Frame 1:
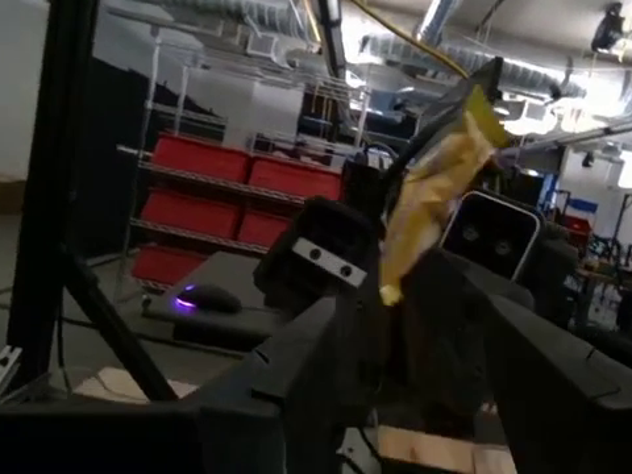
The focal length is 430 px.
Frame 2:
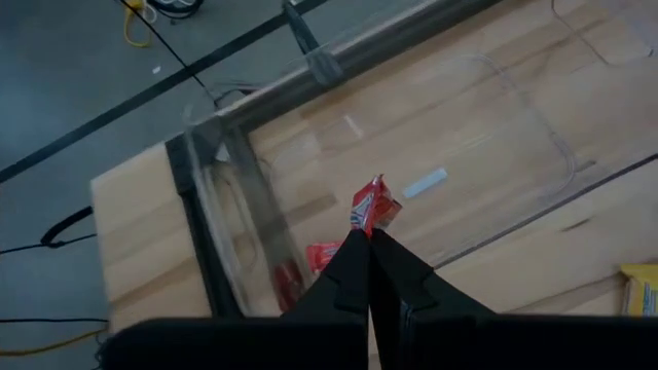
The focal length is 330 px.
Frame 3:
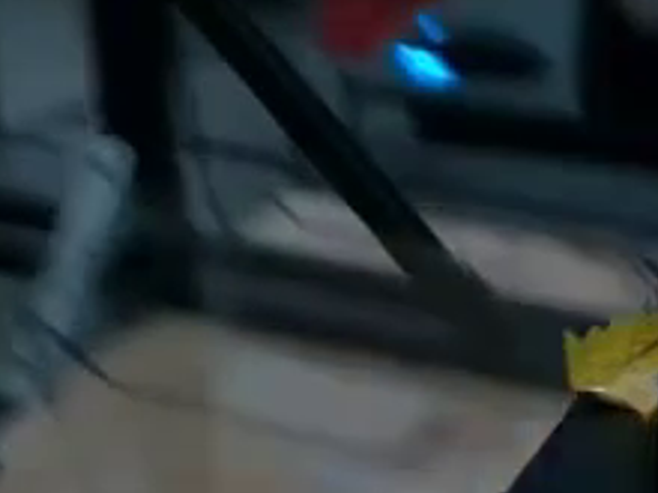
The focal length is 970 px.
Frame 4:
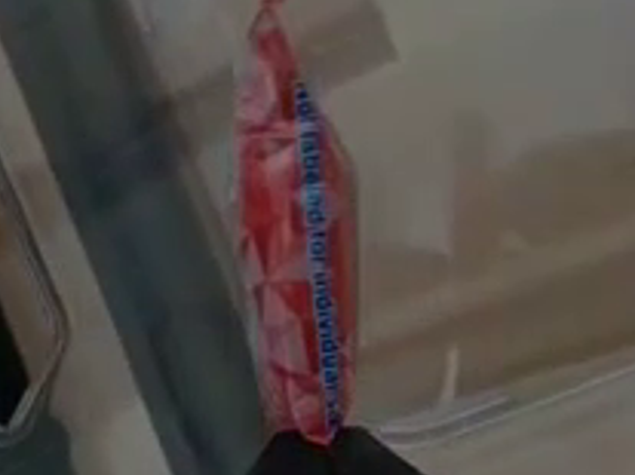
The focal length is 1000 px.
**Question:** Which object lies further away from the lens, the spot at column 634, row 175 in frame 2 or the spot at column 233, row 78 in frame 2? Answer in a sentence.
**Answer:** The spot at column 233, row 78 in frame 2, it's more distant.

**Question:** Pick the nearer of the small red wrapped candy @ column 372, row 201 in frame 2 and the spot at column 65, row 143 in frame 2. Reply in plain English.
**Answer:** The small red wrapped candy @ column 372, row 201 in frame 2, by the look of it.

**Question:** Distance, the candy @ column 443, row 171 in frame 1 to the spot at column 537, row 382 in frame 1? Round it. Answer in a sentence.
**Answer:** I get 0.06 m.

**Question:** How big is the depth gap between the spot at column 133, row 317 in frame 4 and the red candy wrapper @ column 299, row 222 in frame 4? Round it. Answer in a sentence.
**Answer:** It's 0.10 m farther away.

